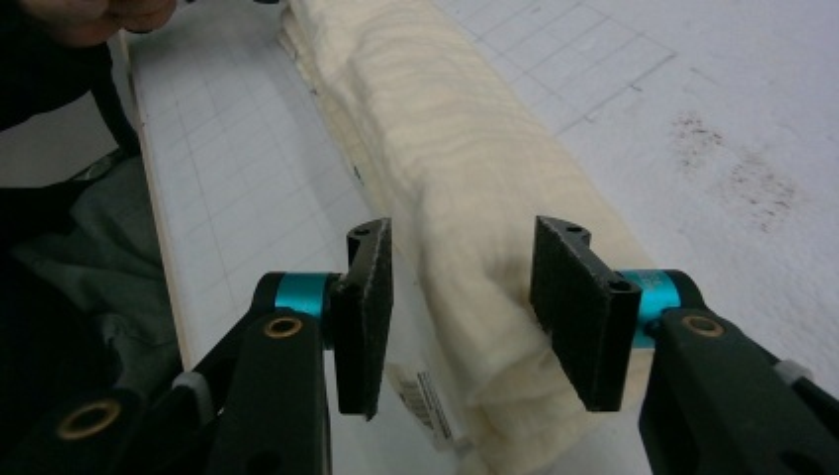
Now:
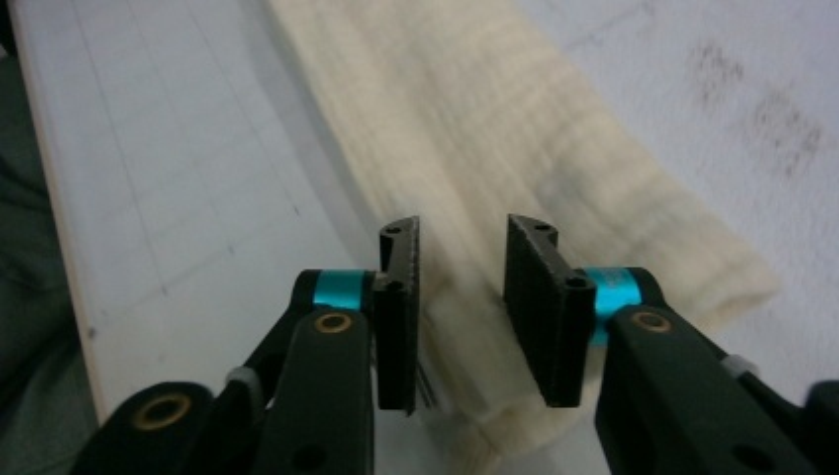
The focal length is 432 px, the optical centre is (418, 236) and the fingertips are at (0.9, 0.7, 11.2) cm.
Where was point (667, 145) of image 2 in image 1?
[652, 209]
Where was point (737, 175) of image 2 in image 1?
[716, 233]
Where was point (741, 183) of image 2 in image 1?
[719, 240]
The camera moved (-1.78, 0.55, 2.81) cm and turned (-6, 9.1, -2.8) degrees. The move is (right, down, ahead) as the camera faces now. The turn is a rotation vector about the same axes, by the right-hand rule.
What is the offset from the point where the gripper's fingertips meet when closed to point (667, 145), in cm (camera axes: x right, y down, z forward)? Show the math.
Match in image 1: (652, 209)
Lens distortion: small
With the camera's turn undone = (652, 209) rotated by (6, -9.1, 2.8) degrees = (574, 176)
Parallax in x = 574 - 667 = -93 px
Pixels from centre = 574 - 418 = 156 px
Depth = (focal length * move right - pixels from centre * move ahead) / parallax = (432 * (-1.78) - 156 * 2.81) / (-93) = (-768.96 - 438.36) / (-93) = -1207.32 / (-93) = 13.0 cm
Right of the camera = (x - centre x) * depth / focal length = (667 - 418) * 13.0 / 432 = 7.5 cm
Down from the camera = (y - centre y) * depth / focal length = (145 - 236) * 13.0 / 432 = -2.7 cm
From the fingertips = (right, down, depth) - fingertips = (7.5, -2.7, 13.0) - (0.9, 0.7, 11.2) = (6.6, -3.4, 1.8) cm
Would the fingertips close on that exact spot? no
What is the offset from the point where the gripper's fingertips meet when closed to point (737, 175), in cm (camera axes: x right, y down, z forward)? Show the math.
Match in image 1: (716, 233)
Lens distortion: small
With the camera's turn undone = (716, 233) rotated by (6, -9.1, 2.8) degrees = (626, 202)
Parallax in x = 626 - 737 = -111 px
Pixels from centre = 626 - 418 = 208 px
Depth = (focal length * move right - pixels from centre * move ahead) / parallax = (432 * (-1.78) - 208 * 2.81) / (-111) = (-768.96 - 584.48) / (-111) = -1353.44 / (-111) = 12.2 cm
Right of the camera = (x - centre x) * depth / focal length = (737 - 418) * 12.2 / 432 = 9.0 cm
Down from the camera = (y - centre y) * depth / focal length = (175 - 236) * 12.2 / 432 = -1.7 cm
From the fingertips = (right, down, depth) - fingertips = (9.0, -1.7, 12.2) - (0.9, 0.7, 11.2) = (8.1, -2.4, 1.0) cm
Would the fingertips close on that exact spot? no
